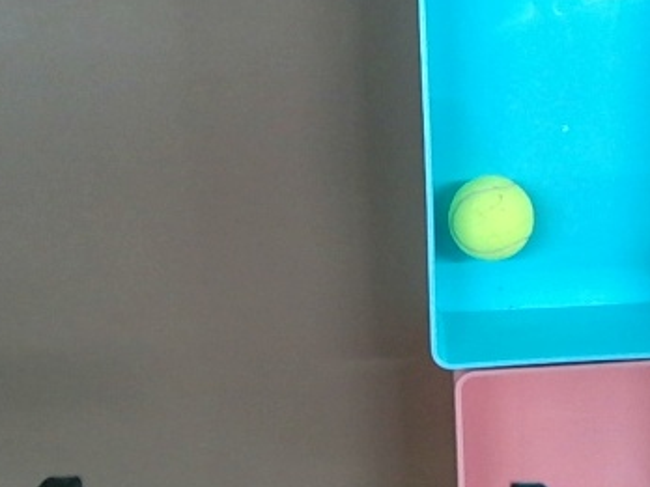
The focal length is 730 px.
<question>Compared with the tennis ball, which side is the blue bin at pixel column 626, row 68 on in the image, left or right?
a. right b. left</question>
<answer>a</answer>
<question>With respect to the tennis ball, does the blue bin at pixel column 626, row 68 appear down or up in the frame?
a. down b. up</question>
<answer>b</answer>
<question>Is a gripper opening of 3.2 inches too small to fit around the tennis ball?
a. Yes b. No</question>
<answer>b</answer>
